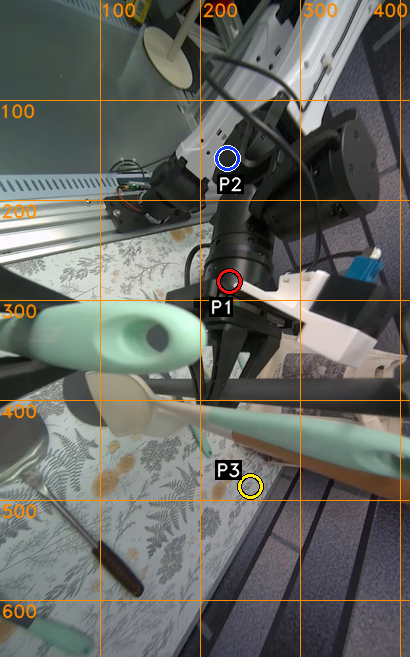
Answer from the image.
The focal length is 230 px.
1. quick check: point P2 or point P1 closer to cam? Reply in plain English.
Point P1, it seems.
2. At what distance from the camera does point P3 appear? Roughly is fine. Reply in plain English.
58 centimeters or so.
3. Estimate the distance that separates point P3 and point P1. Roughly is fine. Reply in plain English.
Close to 59 centimeters.
